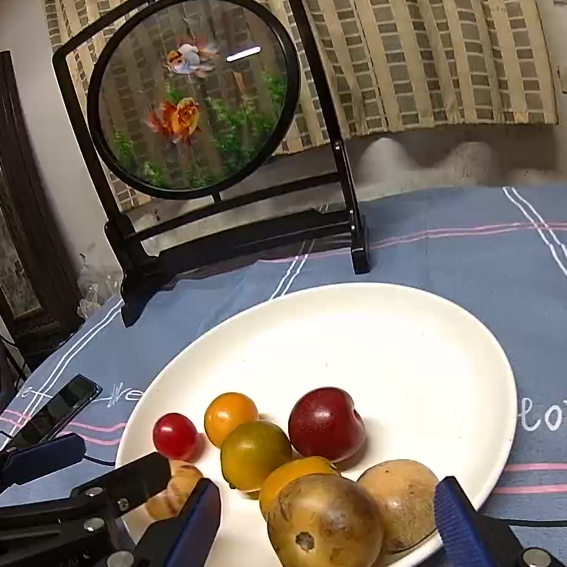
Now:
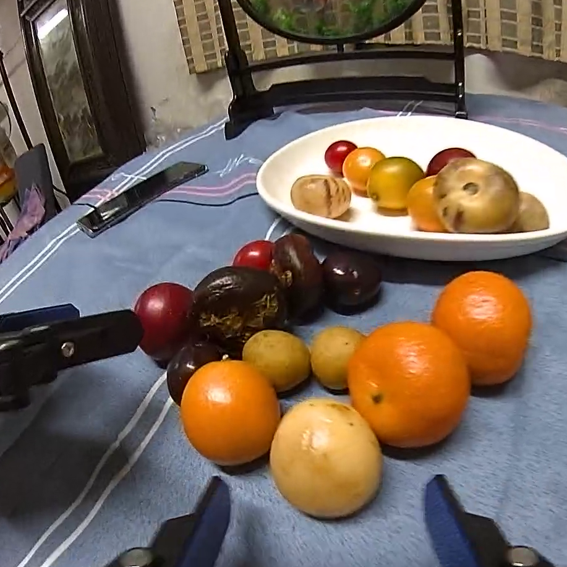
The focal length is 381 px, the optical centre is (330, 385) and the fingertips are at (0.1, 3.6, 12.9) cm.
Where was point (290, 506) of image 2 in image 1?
out of view
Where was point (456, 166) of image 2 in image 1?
[290, 498]
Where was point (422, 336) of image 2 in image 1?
out of view
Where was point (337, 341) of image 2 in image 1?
out of view
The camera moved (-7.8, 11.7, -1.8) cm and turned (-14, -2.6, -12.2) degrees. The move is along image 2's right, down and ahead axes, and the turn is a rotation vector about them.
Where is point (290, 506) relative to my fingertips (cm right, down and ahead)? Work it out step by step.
In image 1: out of view, so can't triangulate
Estimated depth ≈ 13.1 cm
Right of the camera = (x - centre x) · depth / focal length = (290 - 330) · 13.1 / 381 = -1.4 cm
Down from the camera = (y - centre y) · depth / focal length = (506 - 385) · 13.1 / 381 = 4.2 cm
From the fingertips = (right, down, depth) - fingertips = (-1.4, 4.2, 13.1) - (0.1, 3.6, 12.9) = (-1.5, 0.6, 0.2) cm
Is that point where the fingertips would close? yes
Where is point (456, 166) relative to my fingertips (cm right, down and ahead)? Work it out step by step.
In image 1: (290, 498)
Lens distortion: too large to triangulate
Estimated depth ≈ 16.5 cm
Right of the camera ≈ 6.5 cm
Down from the camera ≈ -11.3 cm
From the fingertips = (right, down, depth) - fingertips = (6.5, -11.3, 16.5) - (0.1, 3.6, 12.9) = (6.4, -14.9, 3.6) cm
Is that point where the fingertips would close? no
